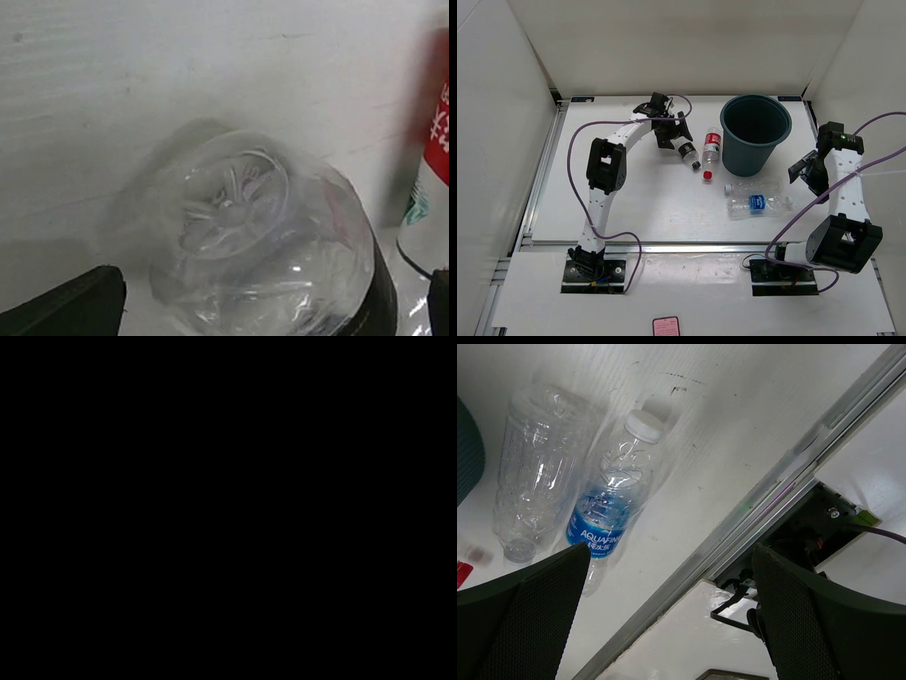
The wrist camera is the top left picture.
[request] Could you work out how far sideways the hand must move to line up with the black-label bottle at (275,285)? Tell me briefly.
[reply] Approximately 1 millimetre right.
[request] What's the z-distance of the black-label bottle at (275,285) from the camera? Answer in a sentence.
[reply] I'd estimate 144 millimetres.
